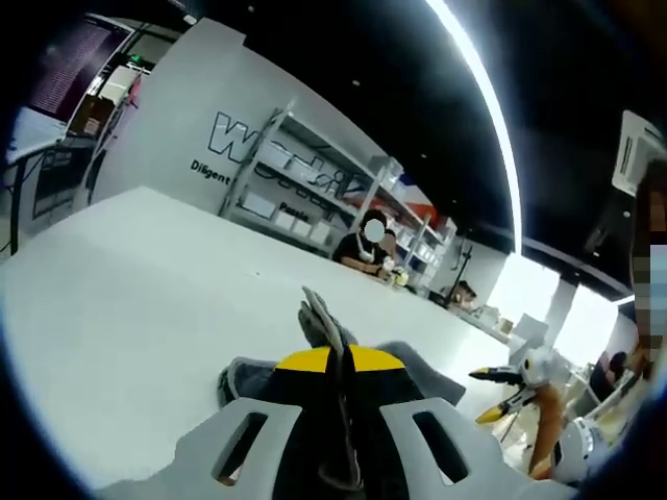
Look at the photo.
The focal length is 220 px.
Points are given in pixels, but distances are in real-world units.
Operator: How far do you reckon the spot at (206, 285) is from the spot at (262, 186)? Round it.
Robot: 2.5 metres
Operator: For this image, determine the depth of the spot at (488, 234). Round it.
Robot: 4.9 metres
Operator: Which of the spot at (348, 196) and the spot at (262, 186) is the camera farther from?
Robot: the spot at (348, 196)
